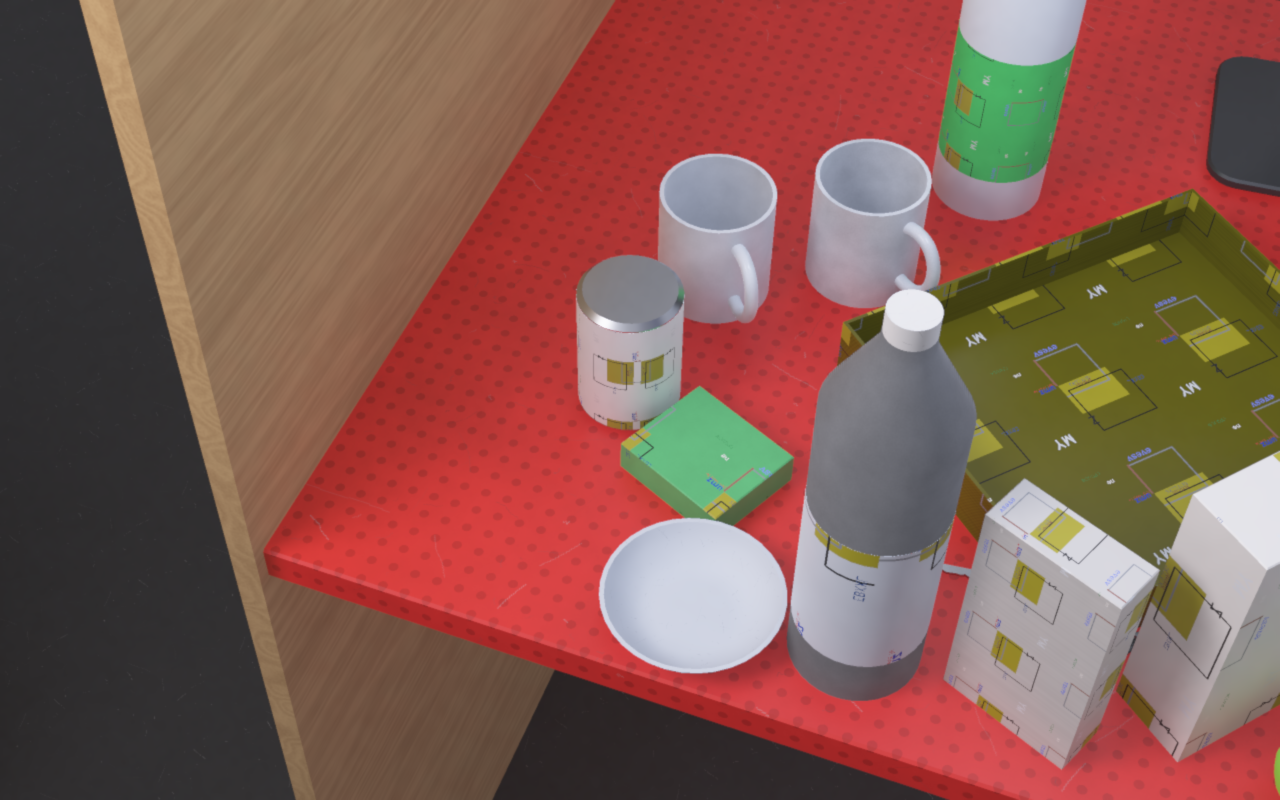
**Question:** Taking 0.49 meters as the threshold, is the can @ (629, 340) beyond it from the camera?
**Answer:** yes

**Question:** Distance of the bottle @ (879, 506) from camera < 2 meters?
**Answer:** yes

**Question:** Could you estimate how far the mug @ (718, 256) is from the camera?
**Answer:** Around 1.30 meters.

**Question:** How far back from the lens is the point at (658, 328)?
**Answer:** 1.21 meters, roughly.

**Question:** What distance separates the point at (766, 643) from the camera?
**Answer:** I'd say 1.14 meters.

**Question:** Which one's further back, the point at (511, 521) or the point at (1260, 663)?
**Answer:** That would be the point at (511, 521).

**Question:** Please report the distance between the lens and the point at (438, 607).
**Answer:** Around 1.18 meters.

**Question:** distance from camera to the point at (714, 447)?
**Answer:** The camera is 1.24 meters from the point at (714, 447).

